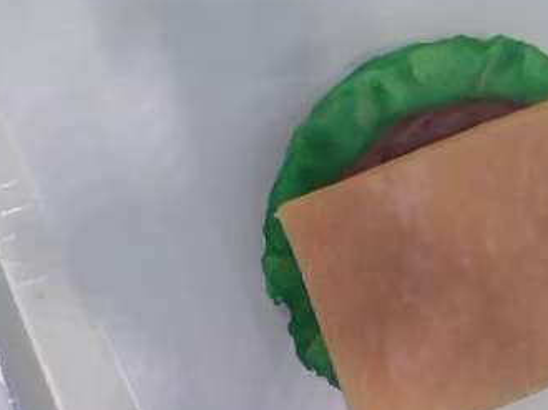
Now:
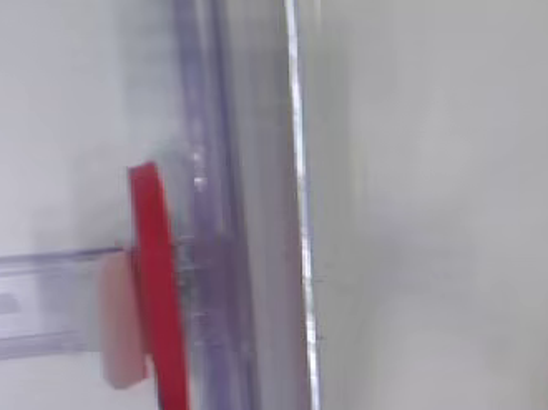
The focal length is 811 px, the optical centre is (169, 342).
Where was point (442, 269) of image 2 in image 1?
[98, 144]
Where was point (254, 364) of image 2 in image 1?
out of view
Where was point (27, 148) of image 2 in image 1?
out of view
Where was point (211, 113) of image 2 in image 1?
out of view
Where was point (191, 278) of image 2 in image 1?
out of view
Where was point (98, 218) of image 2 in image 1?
out of view
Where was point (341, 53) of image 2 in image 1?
out of view
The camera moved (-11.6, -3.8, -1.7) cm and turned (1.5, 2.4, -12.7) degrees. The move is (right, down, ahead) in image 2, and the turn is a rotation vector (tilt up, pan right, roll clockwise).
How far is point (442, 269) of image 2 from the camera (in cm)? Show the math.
Same point in image 1: (98, 144)
Lens distortion: small
Corrected for the turn = (98, 144) rotated by (-1.5, -2.4, 12.7) degrees = (107, 151)
Disparity in x = 107 - 442 = -335 px
Pixels from centre = 107 - 169 = -62 px
Depth = (focal length * move right - pixels from centre * move ahead) / disparity = (811 * (-11.6) - (-62) * (-1.7)) / (-335) = (-9407.6 - 105.4) / (-335) = -9513 / (-335) = 28.4 cm
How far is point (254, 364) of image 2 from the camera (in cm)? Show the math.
Same point in image 1: out of view, so can't triangulate
Estimated depth: about 29.0 cm
